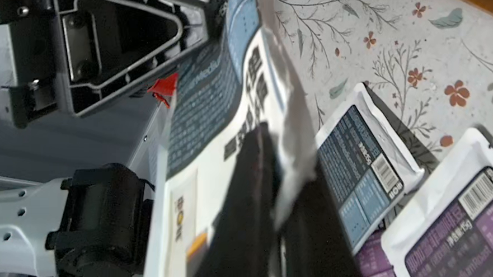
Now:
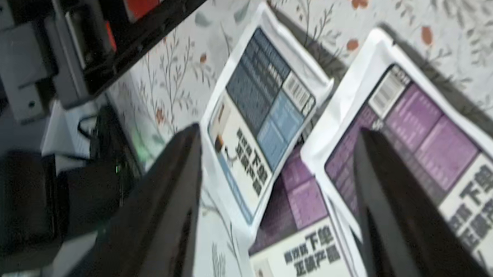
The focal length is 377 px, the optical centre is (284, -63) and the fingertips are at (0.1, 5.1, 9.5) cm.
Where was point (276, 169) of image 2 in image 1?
[355, 247]
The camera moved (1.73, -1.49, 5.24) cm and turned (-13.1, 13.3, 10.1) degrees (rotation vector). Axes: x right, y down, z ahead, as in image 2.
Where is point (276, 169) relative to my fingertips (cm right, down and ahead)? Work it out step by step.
Match in image 1: (355, 247)
Lens distortion: small
Without the rotation = (355, 247) rotated by (13.1, -13.3, -10.1) degrees = (301, 111)
Shift in y = 111 − 169 = -58 px
Pixels from centre = 111 − (-63) = 174 px
Depth = (focal length × move down − pixels from centre × move ahead) ÷ shift = (377 × (-1.49) − 174 × 5.24) ÷ (-58) = (-561.73 − 911.76) ÷ (-58) = -1473.49 ÷ (-58) = 25.4 cm
Right of the camera ≈ -0.5 cm
Down from the camera ≈ 14.7 cm
Offset = (right, down, depth) − fingertips = (-0.5, 14.7, 25.4) − (0.1, 5.1, 9.5) = (-0.6, 9.6, 15.9) cm
Between the fingers? no
